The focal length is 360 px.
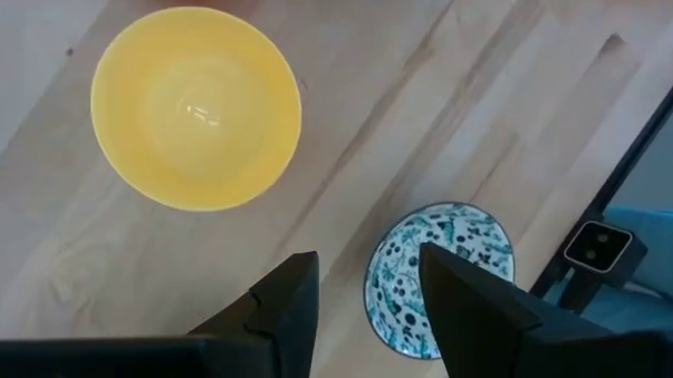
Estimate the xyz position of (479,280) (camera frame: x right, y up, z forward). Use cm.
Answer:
(3.1, -2.0, 7.9)

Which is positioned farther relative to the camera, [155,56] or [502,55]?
[502,55]

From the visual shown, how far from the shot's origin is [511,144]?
1.039ft

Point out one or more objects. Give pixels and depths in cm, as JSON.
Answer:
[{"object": "yellow bowl", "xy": [195, 106], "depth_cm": 24.9}, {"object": "patterned bowl", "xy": [400, 282], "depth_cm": 29.9}]

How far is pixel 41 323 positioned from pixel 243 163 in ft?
0.600

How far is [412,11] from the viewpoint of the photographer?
0.917ft

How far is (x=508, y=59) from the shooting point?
305mm

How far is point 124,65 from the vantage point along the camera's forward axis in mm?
207

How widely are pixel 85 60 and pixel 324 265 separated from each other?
220mm

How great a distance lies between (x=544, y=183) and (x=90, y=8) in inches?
14.89

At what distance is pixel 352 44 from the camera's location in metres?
0.272

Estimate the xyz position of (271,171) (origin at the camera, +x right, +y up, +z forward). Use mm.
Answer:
(-42, 11, 232)

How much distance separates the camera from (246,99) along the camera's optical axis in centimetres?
25.6

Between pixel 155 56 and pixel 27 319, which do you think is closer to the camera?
pixel 155 56

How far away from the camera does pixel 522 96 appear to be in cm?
31.3

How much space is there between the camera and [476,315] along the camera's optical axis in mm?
71

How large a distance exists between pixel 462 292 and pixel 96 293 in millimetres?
274

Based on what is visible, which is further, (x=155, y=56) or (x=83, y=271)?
(x=83, y=271)
